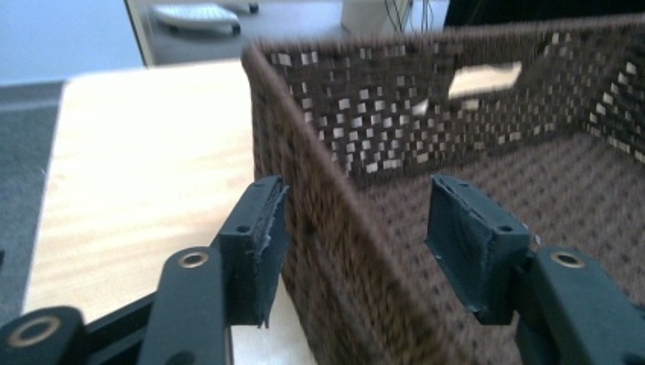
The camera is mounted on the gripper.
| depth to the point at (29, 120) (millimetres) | 1186 |
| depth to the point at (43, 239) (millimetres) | 213 |
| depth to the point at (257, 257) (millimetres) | 74 |
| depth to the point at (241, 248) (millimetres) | 72 |
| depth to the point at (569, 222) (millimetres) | 258 |
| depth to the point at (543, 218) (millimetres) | 259 |
